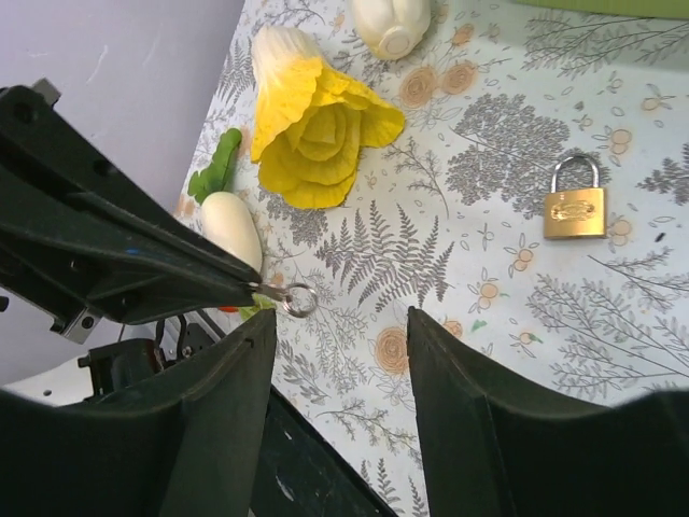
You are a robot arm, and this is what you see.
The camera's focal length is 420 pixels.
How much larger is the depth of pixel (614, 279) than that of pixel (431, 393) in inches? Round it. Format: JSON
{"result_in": 6}
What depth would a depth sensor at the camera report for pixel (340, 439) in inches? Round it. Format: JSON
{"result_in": 15}
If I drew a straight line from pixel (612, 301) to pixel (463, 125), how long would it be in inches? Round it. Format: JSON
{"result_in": 7}
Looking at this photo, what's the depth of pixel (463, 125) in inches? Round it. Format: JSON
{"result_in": 14}
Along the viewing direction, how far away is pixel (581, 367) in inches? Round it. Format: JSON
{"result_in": 11}
